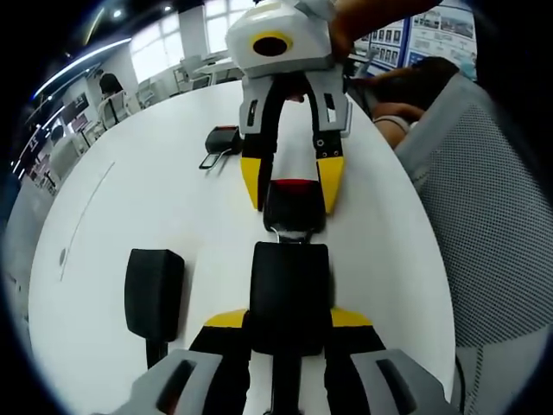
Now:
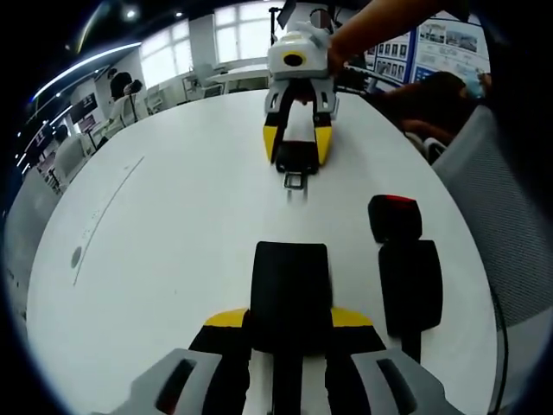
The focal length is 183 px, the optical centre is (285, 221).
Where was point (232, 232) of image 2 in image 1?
[151, 230]
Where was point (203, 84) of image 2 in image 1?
[191, 76]
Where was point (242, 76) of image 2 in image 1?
[230, 66]
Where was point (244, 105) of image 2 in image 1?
[206, 99]
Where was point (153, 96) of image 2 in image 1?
[144, 90]
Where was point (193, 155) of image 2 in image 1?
[146, 157]
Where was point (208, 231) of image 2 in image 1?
[137, 229]
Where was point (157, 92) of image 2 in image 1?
[148, 86]
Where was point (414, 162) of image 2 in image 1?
[369, 145]
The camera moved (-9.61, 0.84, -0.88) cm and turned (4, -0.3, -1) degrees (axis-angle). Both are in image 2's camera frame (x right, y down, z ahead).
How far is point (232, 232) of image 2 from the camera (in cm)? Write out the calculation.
Same point in image 1: (151, 230)
Lens distortion: too large to triangulate
Depth ≈ 17.2 cm
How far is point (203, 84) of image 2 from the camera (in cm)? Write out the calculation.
Same point in image 1: (191, 76)
Lens distortion: too large to triangulate
Depth ≈ 152.7 cm
